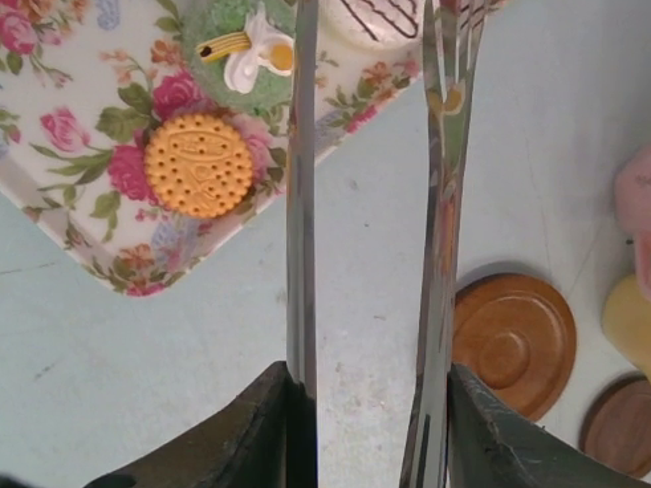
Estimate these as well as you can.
From the hand's current position, the orange biscuit near <199, 157> is to the left.
Distance from the claw tips to the small toy cake near <237, 39> is estimated at 16.5 centimeters.
The approach-axis offset between the TCP and the flowered tray near <43, 84> is 14.7 centimeters.
